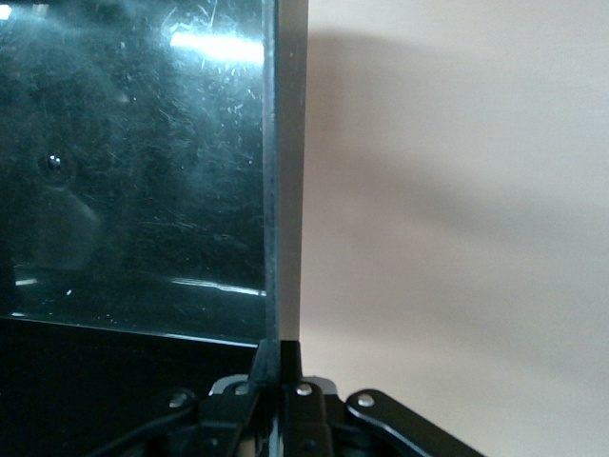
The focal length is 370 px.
**Estimate depth: point x=416, y=29. Give it in millimetres.**
275 mm.

**Depth comparison between point x=557, y=348 and point x=341, y=22: which is farther?**
Point x=557, y=348.

**In this picture, how far from the camera is point x=203, y=77? Give it in millimetres.**
188 mm.

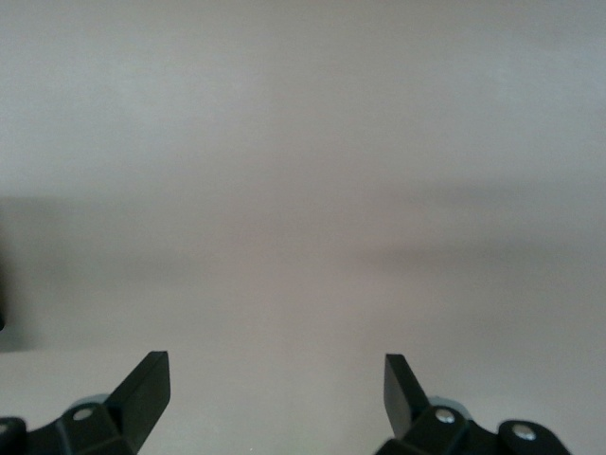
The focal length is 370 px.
**Estimate depth: point x=110, y=363. Give it in millimetres.**
604 mm.

**Depth comparison between point x=144, y=414 and point x=50, y=17: which is farther?**
Point x=50, y=17.

**In this picture, how far from the camera is point x=516, y=147? Give it in millimetres.**
488 mm.

